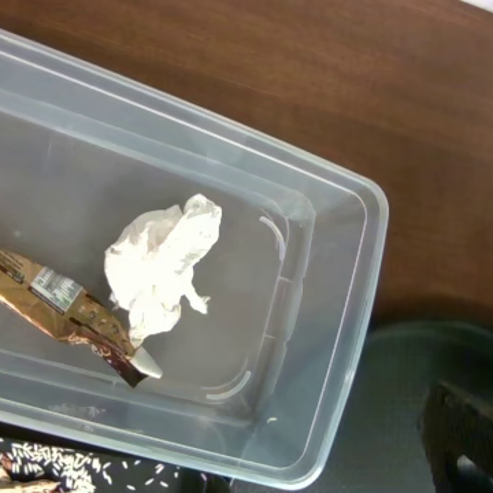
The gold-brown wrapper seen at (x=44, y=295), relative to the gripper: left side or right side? Left
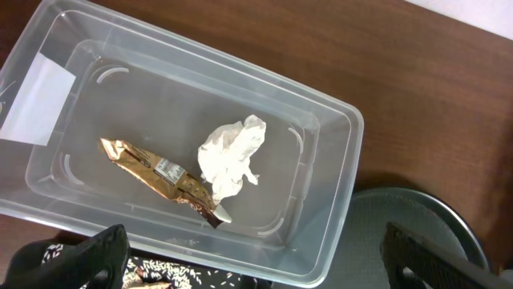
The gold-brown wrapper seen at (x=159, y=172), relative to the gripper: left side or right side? Left
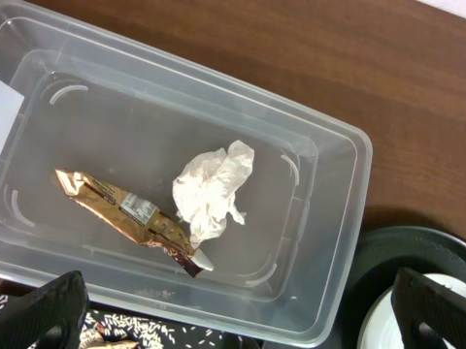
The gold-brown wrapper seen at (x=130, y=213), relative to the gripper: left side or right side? Left
